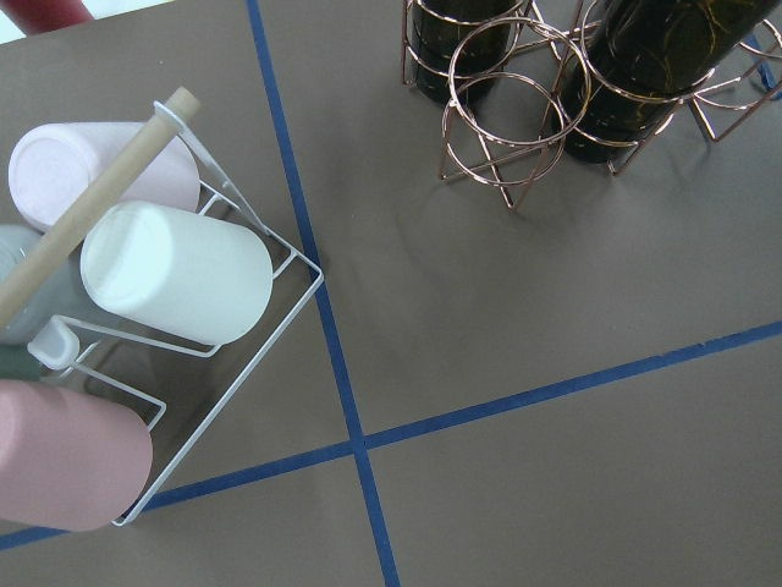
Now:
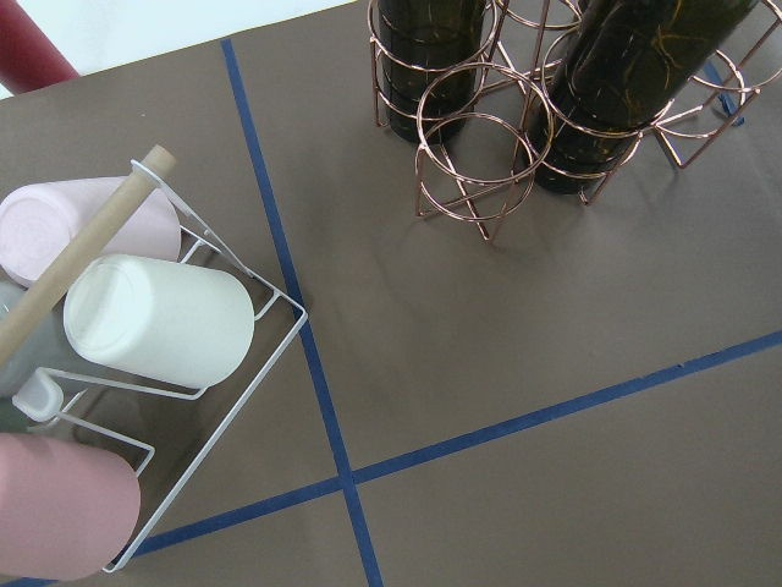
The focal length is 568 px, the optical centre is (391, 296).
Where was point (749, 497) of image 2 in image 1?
[763, 479]
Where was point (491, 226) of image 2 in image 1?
[516, 193]
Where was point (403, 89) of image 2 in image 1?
[433, 45]
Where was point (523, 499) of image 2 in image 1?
[535, 471]
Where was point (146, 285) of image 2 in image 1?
[166, 235]
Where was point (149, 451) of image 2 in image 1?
[161, 407]
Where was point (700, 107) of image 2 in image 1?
[738, 78]
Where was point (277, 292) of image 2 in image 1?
[294, 252]
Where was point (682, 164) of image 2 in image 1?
[716, 137]
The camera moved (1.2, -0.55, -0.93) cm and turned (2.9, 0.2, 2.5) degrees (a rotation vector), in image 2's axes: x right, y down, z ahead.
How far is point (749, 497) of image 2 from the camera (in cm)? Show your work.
Same point in image 1: (763, 479)
Lens distortion: small
Without the rotation = (763, 479) rotated by (-2.9, -0.2, -2.5) degrees = (775, 494)
Disparity in x = 775 - 749 = 26 px
Pixels from centre = 775 - 391 = 384 px
Depth = (focal length * move right - pixels from centre * move ahead) / disparity = (568 * 1.2 - 384 * (-0.93)) / 26 = (681.6 - (-357.12)) / 26 = 1038.72 / 26 = 40.0 cm
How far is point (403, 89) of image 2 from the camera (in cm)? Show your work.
Same point in image 1: (433, 45)
Lens distortion: small
Without the rotation = (433, 45) rotated by (-2.9, -0.2, -2.5) degrees = (420, 77)
Disparity in x = 420 - 403 = 17 px
Pixels from centre = 420 - 391 = 29 px
Depth = (focal length * move right - pixels from centre * move ahead) / disparity = (568 * 1.2 - 29 * (-0.93)) / 17 = (681.6 - (-26.97)) / 17 = 708.57 / 17 = 41.7 cm
